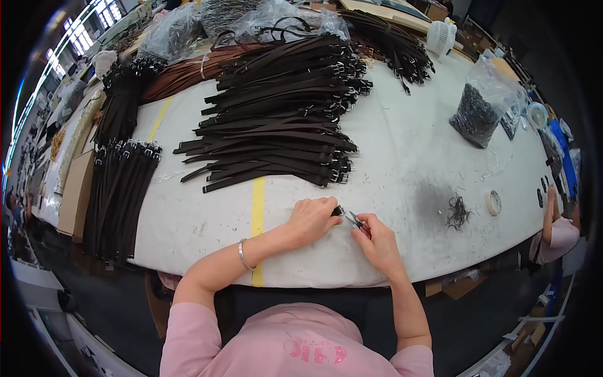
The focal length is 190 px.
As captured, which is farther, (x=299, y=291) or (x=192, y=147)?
(x=299, y=291)

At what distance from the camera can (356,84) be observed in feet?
1.46

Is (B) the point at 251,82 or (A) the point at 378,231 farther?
(B) the point at 251,82

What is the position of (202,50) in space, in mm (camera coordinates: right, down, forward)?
(-385, -568, 548)

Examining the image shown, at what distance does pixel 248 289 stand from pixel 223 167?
1.147 feet

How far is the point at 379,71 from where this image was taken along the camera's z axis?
1.783ft

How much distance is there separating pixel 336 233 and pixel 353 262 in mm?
66

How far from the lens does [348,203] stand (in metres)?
0.39

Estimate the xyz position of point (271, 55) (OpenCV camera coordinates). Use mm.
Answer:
(-70, -357, 410)

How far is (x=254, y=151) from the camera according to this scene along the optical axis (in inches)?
15.76

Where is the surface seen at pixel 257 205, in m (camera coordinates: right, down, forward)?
(-0.084, 0.028, 0.386)

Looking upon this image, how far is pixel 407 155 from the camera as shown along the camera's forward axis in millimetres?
436

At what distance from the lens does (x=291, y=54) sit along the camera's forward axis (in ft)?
1.34

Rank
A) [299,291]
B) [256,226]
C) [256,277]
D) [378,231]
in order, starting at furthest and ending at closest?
[299,291], [256,226], [256,277], [378,231]

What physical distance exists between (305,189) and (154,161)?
0.41m

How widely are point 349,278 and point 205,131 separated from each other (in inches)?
17.70

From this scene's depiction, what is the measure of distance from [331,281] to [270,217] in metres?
0.17

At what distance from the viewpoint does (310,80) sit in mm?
403

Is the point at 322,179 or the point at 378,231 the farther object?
the point at 322,179

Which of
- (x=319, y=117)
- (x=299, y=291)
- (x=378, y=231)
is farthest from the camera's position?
(x=299, y=291)

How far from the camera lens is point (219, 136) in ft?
1.31

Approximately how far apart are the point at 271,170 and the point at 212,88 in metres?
0.34

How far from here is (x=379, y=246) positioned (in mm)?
295
